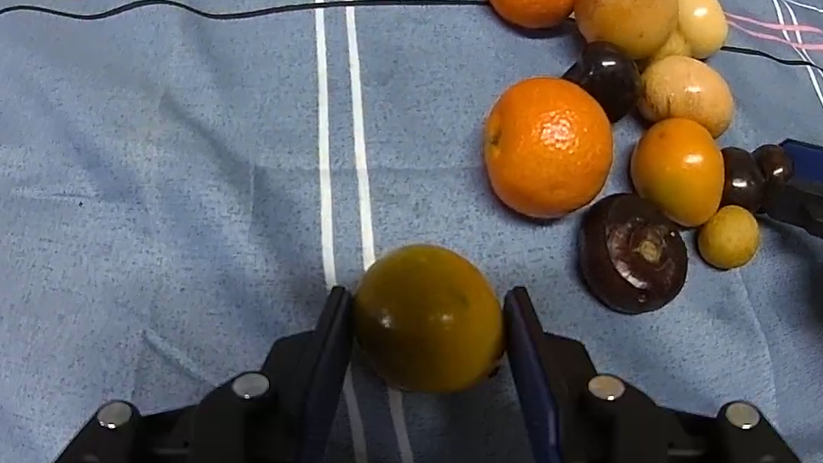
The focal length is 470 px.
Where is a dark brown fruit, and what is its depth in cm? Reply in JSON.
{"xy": [632, 253], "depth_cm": 14.3}
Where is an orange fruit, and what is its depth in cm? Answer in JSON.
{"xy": [547, 143], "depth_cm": 13.9}
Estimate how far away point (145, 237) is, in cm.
13.8
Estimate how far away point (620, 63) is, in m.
0.171
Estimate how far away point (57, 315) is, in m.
0.118
